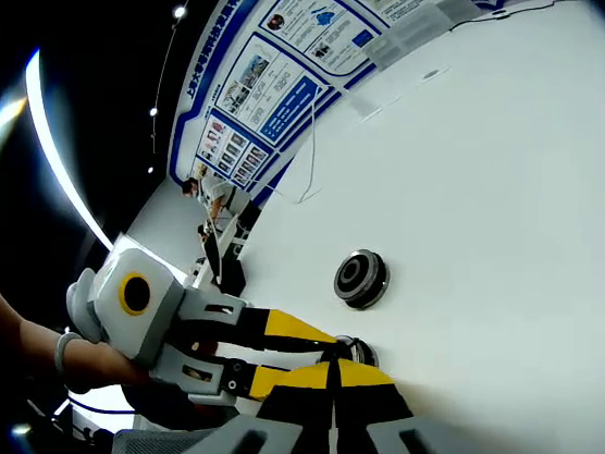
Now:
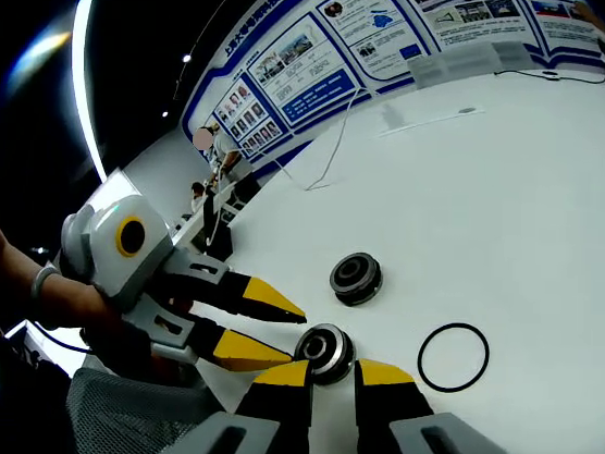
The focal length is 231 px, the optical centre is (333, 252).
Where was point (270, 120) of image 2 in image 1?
[253, 146]
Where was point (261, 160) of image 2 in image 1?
[257, 186]
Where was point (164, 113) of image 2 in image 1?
[150, 169]
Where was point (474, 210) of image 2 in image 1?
[463, 172]
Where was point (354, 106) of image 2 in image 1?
[327, 107]
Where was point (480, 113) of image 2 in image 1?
[443, 73]
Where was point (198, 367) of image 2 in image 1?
[238, 408]
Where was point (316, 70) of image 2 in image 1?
[280, 85]
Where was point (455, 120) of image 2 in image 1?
[420, 89]
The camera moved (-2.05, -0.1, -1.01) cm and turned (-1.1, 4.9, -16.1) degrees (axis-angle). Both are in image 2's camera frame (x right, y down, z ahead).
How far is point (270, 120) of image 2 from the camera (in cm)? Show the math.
Match in image 1: (253, 146)
Lens distortion: too large to triangulate
Depth: about 261.6 cm
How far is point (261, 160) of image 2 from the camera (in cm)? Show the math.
Match in image 1: (257, 186)
Lens distortion: too large to triangulate
Depth: about 331.1 cm
